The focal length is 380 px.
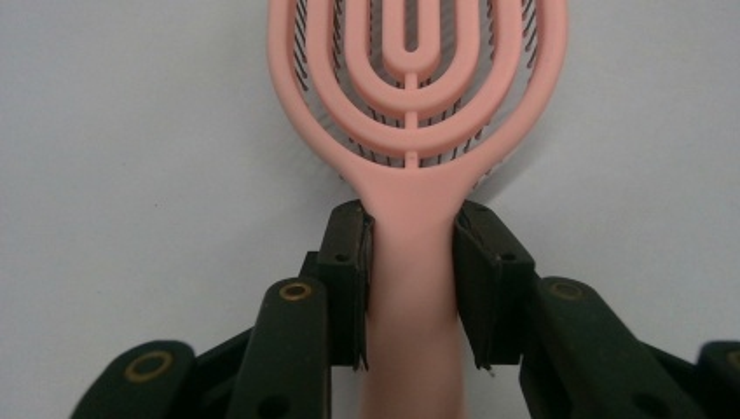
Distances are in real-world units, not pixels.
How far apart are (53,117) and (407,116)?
0.417ft

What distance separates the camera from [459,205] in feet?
0.274

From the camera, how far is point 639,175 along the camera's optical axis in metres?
0.119

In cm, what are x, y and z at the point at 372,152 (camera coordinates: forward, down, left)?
(9.5, -1.4, -0.1)

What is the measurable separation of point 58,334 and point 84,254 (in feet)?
0.080

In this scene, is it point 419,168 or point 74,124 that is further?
point 74,124

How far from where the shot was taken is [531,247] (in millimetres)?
115

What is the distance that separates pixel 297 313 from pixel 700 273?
12.0cm

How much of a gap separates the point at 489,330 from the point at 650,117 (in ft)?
0.333

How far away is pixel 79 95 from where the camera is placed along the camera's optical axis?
0.131m

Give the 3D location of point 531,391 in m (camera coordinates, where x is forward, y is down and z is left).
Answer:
(0.069, 0.034, -0.030)

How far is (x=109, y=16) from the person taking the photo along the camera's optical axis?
0.138 m

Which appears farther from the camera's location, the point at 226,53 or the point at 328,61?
the point at 226,53

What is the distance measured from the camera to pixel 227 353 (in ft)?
0.210

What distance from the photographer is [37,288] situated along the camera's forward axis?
0.116 m

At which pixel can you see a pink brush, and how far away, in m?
(417, 105), 0.082 m

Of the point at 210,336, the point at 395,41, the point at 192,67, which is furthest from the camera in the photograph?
the point at 192,67

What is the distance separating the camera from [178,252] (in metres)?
0.118
